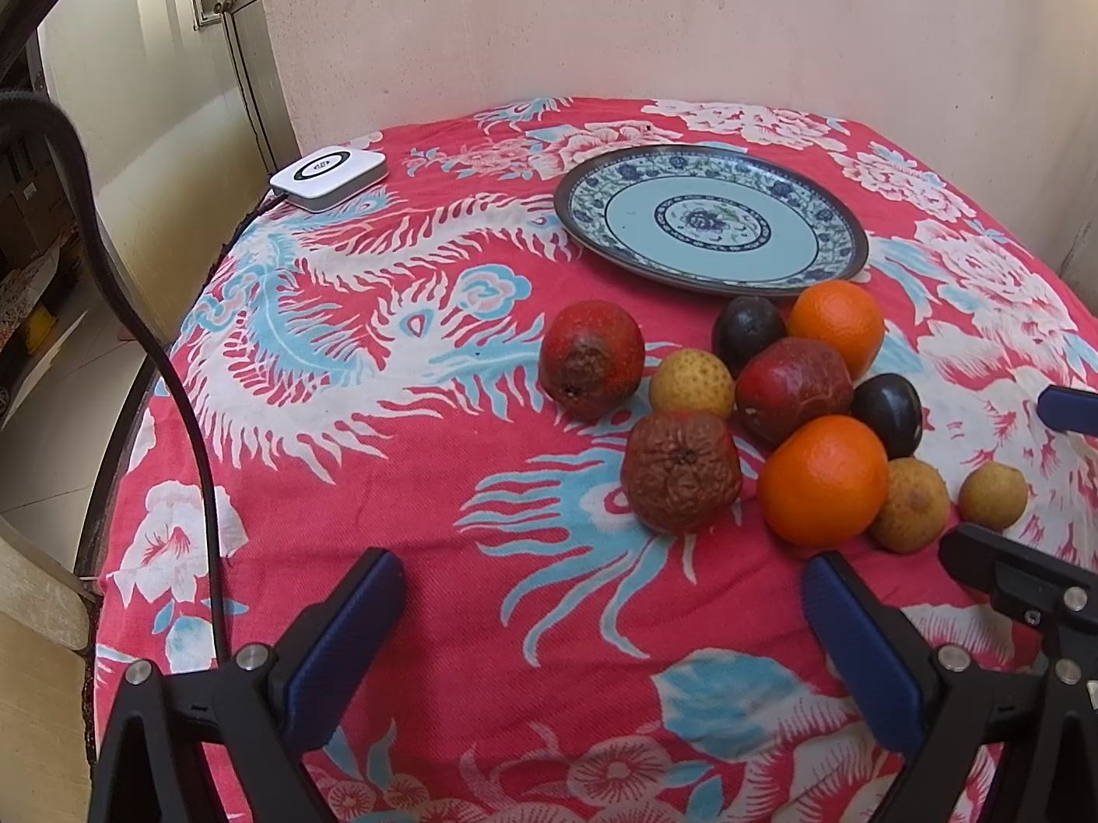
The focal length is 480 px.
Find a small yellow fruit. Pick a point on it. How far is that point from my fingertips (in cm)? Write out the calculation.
Where the fingertips would meet: pixel (600, 543), depth ≈ 13.1 cm
Small yellow fruit: pixel (689, 380), depth ≈ 12.6 cm
Forward = object depth - fingertip depth = 12.6 - 13.1 = -0.5 cm
Right of the fingertips ≈ 2.4 cm
Down from the fingertips ≈ -4.5 cm
Total distance = √(forward² + right² + down²) = √((-0.5)² + 2.4² + (-4.5)²) = 5.1 cm
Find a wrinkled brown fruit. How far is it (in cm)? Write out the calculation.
Position in the image: (681, 464)
Edge pixels: (621, 482), (738, 460)
Apparent size = √((738 - 621)² + (482 - 460)²) = 119 px
Real size ≈ 2.7 cm
Depth = focal length × real size / apparent size = 480 × 2.7 / 119 = 10.9 cm
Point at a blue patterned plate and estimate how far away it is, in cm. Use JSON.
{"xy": [702, 218], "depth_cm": 21.1}
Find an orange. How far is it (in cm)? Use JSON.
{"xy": [823, 482], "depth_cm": 9.6}
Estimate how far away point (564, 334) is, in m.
0.12
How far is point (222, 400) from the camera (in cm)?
14.5
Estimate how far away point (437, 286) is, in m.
0.18
